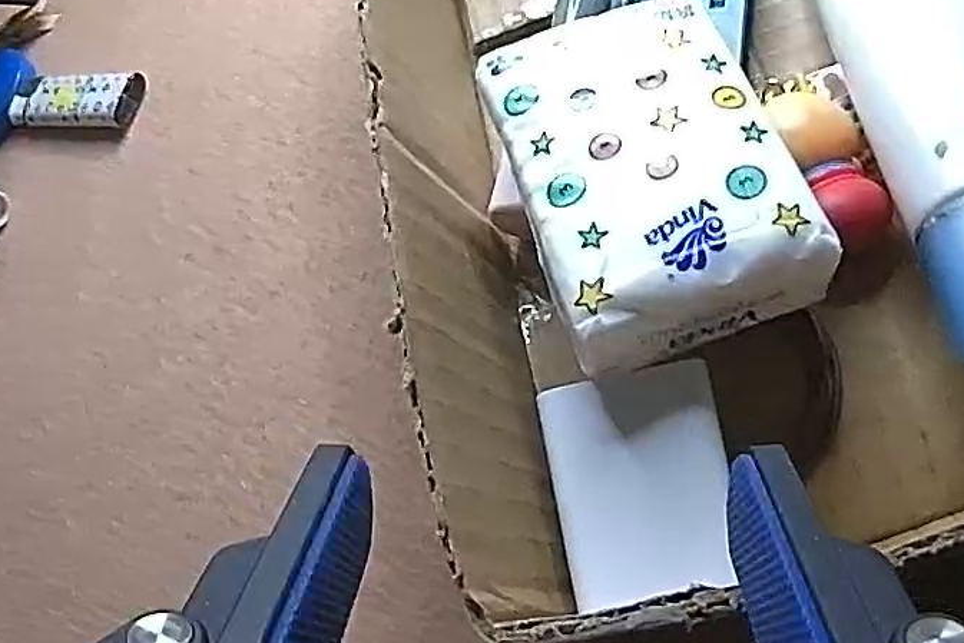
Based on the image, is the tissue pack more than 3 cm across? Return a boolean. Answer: true
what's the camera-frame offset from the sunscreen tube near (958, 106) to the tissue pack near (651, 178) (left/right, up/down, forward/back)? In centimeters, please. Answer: left 6.6 cm, then down 1.6 cm, then forward 0.2 cm
